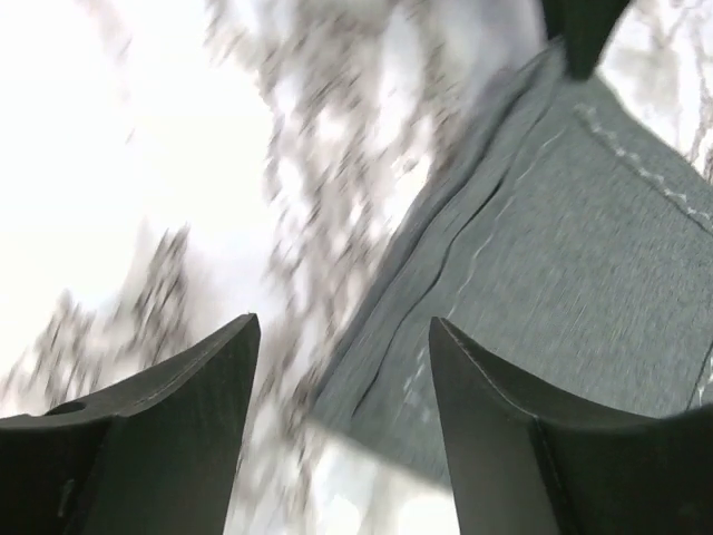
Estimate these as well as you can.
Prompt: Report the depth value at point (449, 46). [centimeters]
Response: roughly 24.1 cm

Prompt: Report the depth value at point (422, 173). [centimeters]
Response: roughly 23.4 cm

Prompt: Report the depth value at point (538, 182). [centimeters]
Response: roughly 25.0 cm

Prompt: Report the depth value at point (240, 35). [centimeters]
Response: roughly 21.1 cm

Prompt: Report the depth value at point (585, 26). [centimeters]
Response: roughly 19.9 cm

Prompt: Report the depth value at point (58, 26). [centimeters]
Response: roughly 19.1 cm

